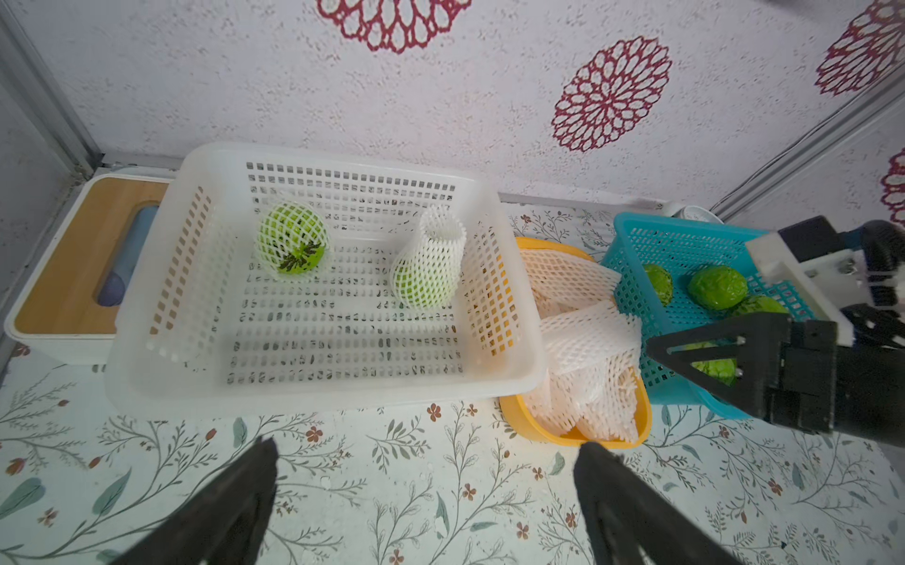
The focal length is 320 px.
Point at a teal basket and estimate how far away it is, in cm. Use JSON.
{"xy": [686, 246], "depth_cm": 50.5}
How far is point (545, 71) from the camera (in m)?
0.431
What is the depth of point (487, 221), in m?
0.399
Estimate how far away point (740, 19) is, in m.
0.411
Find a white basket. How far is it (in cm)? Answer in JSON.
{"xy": [234, 342], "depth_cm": 33.4}
